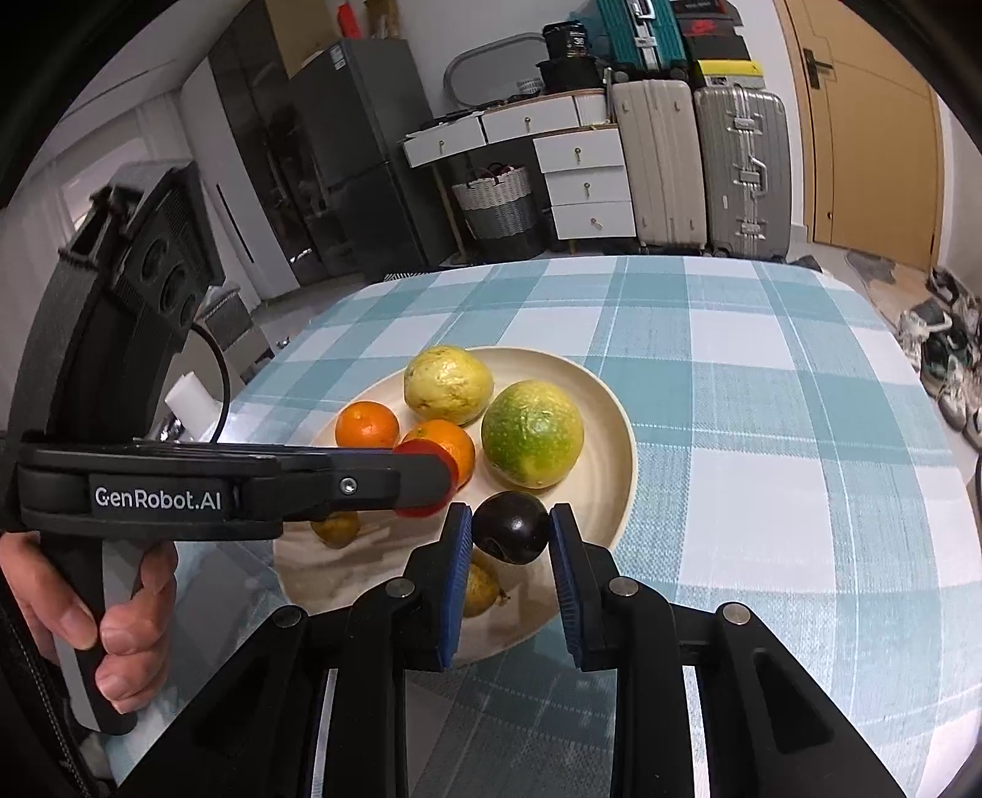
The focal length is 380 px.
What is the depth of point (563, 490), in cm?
17.9
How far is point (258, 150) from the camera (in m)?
1.58
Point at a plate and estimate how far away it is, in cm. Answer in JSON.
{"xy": [318, 577], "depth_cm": 16.7}
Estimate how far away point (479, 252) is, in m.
1.72
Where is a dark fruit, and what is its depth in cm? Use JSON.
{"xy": [509, 525], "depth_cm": 11.6}
